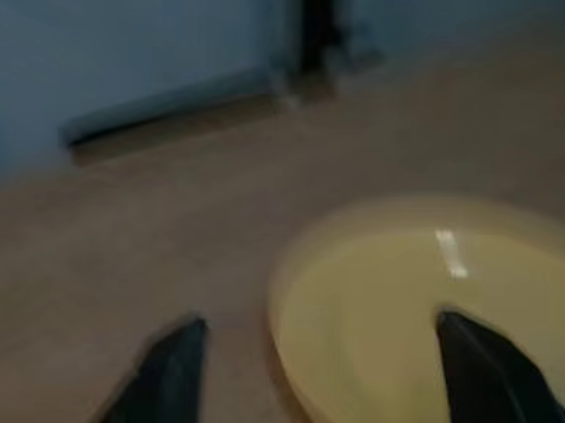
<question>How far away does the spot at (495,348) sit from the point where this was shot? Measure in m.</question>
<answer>Approximately 0.087 m.</answer>
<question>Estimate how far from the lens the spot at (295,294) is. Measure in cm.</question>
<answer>33.5 cm from the camera.</answer>
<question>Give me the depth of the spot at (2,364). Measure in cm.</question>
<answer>Somewhere near 30.1 cm.</answer>
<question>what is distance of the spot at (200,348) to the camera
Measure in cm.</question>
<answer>I'd say 9.9 cm.</answer>
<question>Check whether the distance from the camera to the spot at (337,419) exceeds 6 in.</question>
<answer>yep</answer>
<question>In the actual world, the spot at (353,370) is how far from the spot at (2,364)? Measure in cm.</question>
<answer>Approximately 18.0 cm.</answer>
